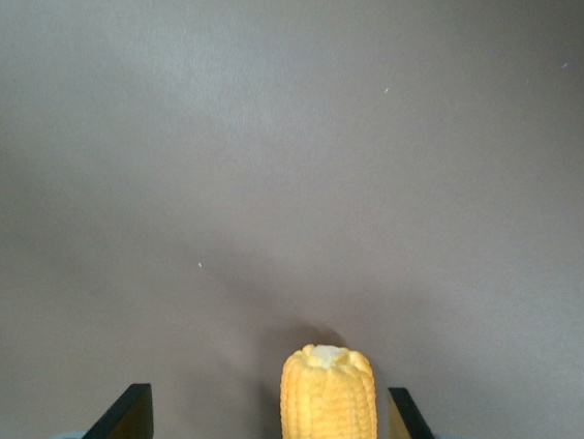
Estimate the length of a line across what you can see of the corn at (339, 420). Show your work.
True size ≈ 5.0 cm
Opposite edges: (281, 420), (376, 420)
Size in the image = 376 - 281 = 95 px
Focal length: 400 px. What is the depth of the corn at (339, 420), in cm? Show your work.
Depth = focal length × true size / size in the image = 400 × 5.0 / 95 = 21.1 cm
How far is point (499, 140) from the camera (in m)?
0.225
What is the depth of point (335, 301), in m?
0.237
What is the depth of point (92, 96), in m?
0.233
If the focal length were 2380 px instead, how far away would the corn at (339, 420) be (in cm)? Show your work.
Depth = focal length × true size / size in the image = 2380 × 5.0 / 95 = 125.3 cm
